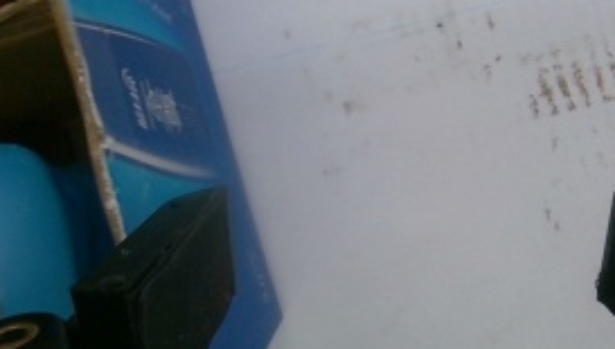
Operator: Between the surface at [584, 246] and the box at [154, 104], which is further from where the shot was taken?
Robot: the surface at [584, 246]
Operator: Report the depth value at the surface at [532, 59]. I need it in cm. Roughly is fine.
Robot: about 29 cm
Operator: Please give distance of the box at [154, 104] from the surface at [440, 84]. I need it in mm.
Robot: about 177 mm
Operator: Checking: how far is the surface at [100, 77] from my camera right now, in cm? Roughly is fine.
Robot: about 16 cm
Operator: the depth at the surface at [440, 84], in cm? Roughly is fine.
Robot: about 30 cm
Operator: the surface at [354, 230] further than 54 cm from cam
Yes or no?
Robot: no
